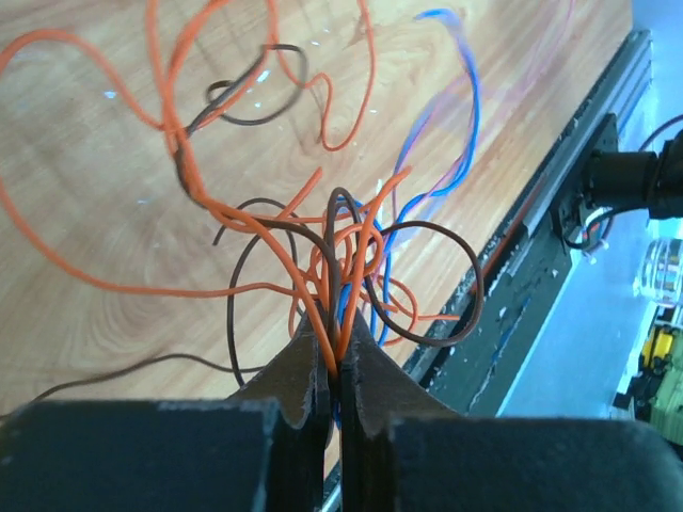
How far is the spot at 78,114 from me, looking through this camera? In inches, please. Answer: 6.3
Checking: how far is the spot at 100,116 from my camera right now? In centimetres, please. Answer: 16.5
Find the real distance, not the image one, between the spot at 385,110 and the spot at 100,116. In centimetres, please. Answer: 16.3
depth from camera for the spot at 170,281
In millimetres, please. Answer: 192
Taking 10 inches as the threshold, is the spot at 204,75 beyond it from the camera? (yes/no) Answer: no
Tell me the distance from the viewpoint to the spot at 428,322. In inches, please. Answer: 13.5
